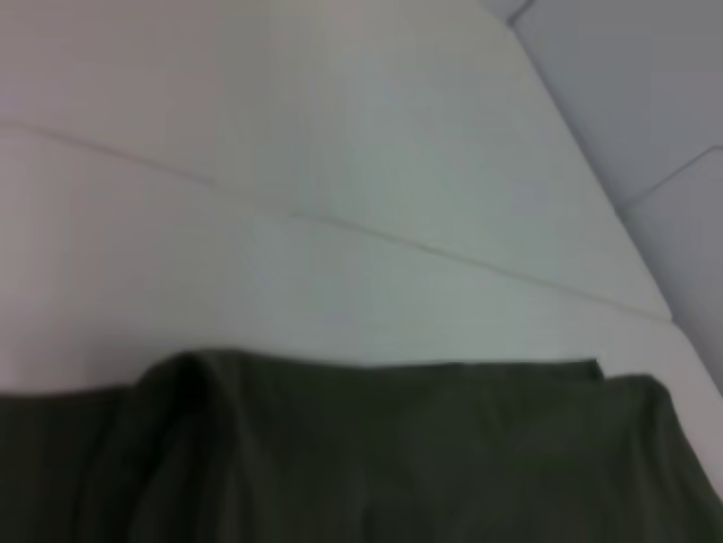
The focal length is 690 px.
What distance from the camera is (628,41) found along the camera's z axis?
991 millimetres

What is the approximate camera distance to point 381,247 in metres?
0.49

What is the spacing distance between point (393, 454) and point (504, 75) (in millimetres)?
711

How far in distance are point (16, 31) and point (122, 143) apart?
0.260 feet

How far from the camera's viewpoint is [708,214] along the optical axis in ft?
2.91

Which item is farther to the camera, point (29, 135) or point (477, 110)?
point (477, 110)

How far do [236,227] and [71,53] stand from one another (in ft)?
0.43

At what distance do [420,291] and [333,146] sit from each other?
13.0 cm

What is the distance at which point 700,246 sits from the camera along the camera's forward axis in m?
0.89

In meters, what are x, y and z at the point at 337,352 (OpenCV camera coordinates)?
(-0.010, 0.044, 0.395)

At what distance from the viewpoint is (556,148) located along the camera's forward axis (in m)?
0.93

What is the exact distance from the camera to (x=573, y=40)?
1053mm

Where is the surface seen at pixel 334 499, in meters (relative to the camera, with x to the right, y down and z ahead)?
(-0.009, 0.108, 0.333)

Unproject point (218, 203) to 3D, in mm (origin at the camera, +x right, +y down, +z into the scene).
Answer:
(-78, -42, 398)

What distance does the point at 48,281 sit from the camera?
297mm

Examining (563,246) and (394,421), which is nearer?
(394,421)

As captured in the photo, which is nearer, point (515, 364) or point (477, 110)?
point (515, 364)

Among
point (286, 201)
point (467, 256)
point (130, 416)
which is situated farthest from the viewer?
point (467, 256)

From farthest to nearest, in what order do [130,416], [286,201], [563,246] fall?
[563,246] > [286,201] > [130,416]

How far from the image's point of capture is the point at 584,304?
2.264 ft

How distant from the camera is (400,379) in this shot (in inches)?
16.55

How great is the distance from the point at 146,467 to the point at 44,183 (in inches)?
5.63

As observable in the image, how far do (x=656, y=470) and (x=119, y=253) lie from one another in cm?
44.1
